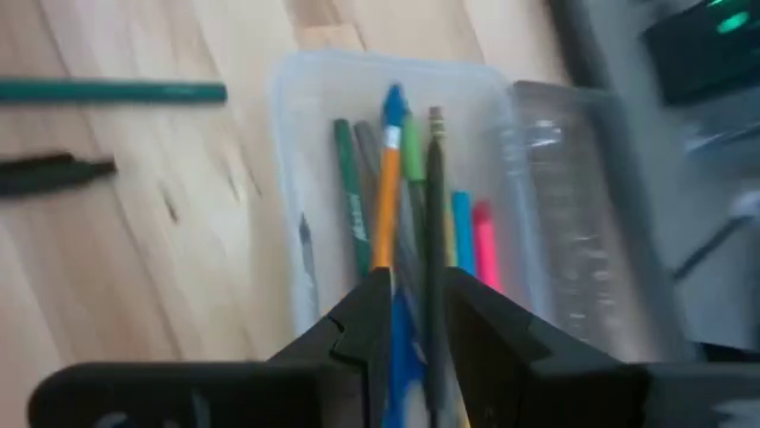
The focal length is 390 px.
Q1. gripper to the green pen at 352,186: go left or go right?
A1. left

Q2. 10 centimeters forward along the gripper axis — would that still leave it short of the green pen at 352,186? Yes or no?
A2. no

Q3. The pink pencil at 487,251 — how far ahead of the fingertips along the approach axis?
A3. 10.0 centimeters

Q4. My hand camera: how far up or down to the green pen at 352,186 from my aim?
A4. 0.4 centimeters up

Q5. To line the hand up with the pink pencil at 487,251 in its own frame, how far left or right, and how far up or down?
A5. 4.9 centimeters right and 3.9 centimeters down

